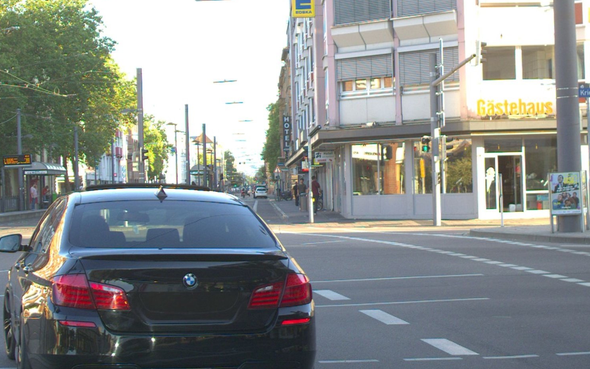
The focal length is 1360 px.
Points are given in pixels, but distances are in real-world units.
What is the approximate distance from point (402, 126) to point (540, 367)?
43069mm

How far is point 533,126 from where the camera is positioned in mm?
51447

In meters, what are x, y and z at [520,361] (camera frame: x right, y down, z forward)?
(1.88, 1.47, 11.44)

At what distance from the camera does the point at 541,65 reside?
56.2m

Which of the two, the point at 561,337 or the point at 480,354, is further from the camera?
the point at 561,337

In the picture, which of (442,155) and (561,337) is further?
(442,155)

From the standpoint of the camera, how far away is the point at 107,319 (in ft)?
24.7

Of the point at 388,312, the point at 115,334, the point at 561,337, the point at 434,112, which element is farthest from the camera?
the point at 434,112

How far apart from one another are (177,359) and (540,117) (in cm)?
4628

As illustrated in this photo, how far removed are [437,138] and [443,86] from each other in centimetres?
191

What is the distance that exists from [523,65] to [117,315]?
52.5m

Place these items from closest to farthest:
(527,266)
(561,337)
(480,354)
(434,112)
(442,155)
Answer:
(480,354), (561,337), (527,266), (442,155), (434,112)

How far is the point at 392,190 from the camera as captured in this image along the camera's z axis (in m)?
55.8

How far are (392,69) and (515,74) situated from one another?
7004 millimetres

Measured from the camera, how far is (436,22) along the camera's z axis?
5288cm

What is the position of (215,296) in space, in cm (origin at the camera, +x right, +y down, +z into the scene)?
(-44, 62, 763)

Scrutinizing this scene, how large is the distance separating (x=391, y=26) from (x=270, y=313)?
47191mm

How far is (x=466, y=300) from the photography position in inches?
664

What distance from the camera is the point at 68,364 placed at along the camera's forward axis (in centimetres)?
750

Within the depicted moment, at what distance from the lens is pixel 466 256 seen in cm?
2381

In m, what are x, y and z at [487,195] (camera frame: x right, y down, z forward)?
(7.40, 0.41, 52.52)

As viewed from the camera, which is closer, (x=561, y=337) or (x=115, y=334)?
(x=115, y=334)

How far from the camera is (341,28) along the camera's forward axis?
56.4 metres
